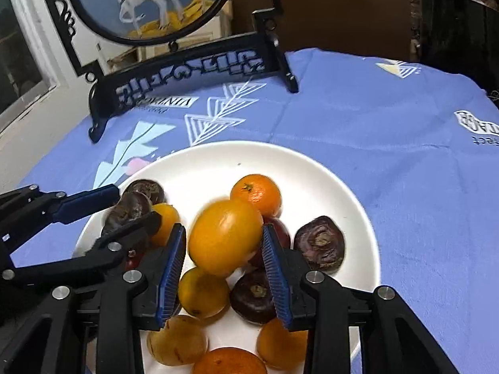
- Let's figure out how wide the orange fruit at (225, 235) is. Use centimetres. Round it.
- 3 cm, roughly.
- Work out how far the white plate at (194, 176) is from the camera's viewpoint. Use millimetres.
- Close to 259 mm.
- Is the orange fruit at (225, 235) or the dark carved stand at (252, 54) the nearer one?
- That would be the orange fruit.
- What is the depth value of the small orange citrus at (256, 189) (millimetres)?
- 191 mm, roughly.
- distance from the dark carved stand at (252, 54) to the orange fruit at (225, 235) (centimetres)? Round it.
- approx 40 cm
